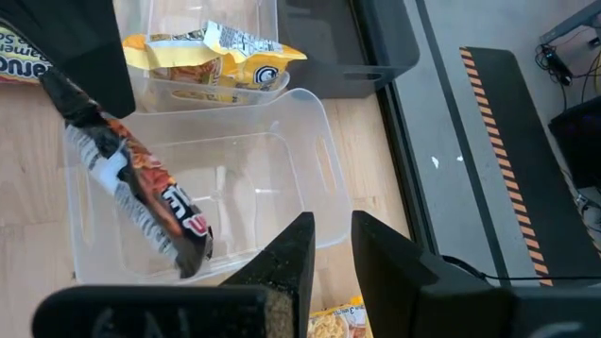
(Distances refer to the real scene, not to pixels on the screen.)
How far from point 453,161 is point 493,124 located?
1.432 ft

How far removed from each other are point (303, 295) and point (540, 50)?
9.201ft

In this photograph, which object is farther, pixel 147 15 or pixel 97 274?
pixel 147 15

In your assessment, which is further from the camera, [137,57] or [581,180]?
[581,180]

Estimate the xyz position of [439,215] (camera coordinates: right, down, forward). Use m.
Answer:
(0.650, 0.219, 1.418)

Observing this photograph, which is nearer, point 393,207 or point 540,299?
point 540,299

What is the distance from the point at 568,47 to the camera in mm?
2147

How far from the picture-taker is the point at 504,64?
193.7cm

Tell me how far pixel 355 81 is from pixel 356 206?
137 millimetres

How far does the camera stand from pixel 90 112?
0.159 metres

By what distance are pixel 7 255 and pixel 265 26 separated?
328mm

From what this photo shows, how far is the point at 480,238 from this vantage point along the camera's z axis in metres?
1.455

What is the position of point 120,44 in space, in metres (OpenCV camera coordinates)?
(-0.086, -0.059, 0.146)

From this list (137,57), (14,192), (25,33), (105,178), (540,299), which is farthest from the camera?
(14,192)

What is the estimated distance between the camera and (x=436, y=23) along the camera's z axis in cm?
183.6

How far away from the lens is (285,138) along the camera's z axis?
34.1 cm

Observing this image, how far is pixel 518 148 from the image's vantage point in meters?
1.731

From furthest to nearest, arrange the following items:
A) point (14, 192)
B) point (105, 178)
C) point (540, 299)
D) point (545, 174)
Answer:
point (545, 174) → point (14, 192) → point (105, 178) → point (540, 299)

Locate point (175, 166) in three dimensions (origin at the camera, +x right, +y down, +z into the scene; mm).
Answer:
(-119, -2, 292)

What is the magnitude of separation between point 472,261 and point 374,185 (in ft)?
4.343

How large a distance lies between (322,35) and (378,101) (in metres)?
0.112

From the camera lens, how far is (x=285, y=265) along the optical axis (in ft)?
0.215

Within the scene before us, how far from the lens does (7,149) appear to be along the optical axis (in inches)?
9.90
